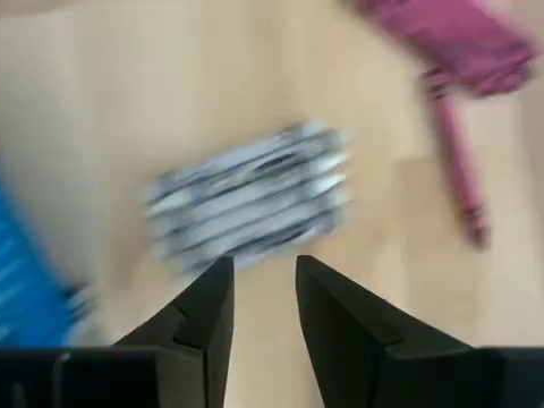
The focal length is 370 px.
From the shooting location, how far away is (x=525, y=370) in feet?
0.125

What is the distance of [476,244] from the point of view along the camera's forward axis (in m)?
0.196

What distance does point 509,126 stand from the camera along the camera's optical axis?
196 mm

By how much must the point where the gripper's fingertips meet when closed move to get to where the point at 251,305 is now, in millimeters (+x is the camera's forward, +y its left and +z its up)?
(66, 10, -29)

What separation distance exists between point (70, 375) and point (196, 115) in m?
0.143

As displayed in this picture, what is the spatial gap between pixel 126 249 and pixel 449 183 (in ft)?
0.524

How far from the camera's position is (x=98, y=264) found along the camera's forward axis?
160 millimetres

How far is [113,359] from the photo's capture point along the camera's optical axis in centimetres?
3.3

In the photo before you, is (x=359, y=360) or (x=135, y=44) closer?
(x=359, y=360)

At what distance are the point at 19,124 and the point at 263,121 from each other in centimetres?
10.7

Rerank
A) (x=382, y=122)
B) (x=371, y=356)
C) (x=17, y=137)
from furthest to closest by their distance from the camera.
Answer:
(x=382, y=122), (x=17, y=137), (x=371, y=356)

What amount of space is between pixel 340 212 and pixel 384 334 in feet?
0.368

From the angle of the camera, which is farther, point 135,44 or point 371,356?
point 135,44

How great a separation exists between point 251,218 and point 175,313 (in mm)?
98

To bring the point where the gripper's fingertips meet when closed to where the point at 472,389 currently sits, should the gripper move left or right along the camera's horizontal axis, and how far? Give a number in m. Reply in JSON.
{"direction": "right", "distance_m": 0.023}

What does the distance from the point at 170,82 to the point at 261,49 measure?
0.044 m

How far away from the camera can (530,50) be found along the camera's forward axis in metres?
0.190

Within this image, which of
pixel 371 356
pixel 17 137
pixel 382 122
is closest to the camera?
pixel 371 356

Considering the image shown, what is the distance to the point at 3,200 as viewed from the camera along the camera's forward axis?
146 mm

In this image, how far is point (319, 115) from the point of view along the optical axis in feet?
0.575

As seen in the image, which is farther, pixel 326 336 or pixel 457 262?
pixel 457 262

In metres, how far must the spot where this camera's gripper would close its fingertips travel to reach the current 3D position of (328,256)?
0.077

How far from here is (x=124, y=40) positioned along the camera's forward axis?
155mm

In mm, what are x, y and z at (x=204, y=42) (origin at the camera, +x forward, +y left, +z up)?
(162, 30, 72)

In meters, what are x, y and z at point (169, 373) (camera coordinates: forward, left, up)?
(0.035, 0.010, -0.017)

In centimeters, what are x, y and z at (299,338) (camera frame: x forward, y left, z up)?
(18.2, -1.3, -6.6)

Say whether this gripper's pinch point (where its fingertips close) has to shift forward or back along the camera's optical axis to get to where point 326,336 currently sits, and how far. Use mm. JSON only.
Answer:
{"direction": "back", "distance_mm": 27}
